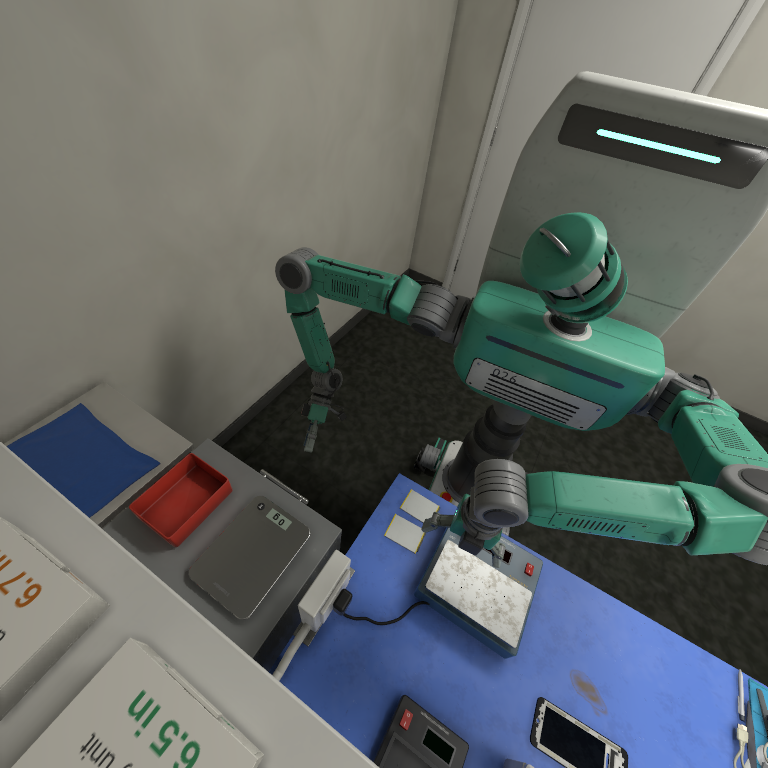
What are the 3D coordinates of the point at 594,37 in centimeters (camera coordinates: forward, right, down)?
(166.0, 92.6, -152.5)

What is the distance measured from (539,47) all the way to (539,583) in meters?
2.261

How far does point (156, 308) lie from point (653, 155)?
130.2 cm

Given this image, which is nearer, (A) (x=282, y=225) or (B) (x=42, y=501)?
(B) (x=42, y=501)

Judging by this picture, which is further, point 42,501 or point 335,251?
point 335,251

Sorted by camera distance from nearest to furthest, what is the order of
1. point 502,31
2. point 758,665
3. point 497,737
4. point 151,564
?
point 497,737
point 151,564
point 758,665
point 502,31

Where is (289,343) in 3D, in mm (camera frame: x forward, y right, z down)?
(1933, -484, -208)

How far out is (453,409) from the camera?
2.131m

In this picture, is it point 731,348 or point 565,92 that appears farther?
point 731,348

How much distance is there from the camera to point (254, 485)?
3.139 ft

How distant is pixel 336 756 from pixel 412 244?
282.4 centimetres

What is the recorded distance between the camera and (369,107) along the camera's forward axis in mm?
1615

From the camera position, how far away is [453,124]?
2.150 metres

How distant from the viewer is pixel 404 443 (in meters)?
1.944

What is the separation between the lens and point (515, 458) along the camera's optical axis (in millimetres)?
1962

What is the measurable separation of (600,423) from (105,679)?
35.51 inches

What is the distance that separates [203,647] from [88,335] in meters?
1.090

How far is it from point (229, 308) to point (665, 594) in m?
2.147

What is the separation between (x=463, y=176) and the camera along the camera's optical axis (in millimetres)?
2293

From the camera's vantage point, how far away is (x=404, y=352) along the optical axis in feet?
7.850

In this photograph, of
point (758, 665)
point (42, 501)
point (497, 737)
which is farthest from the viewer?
point (758, 665)

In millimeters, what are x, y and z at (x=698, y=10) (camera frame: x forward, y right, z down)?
(1472, 1227, -1457)

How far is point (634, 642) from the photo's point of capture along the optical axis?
787 millimetres
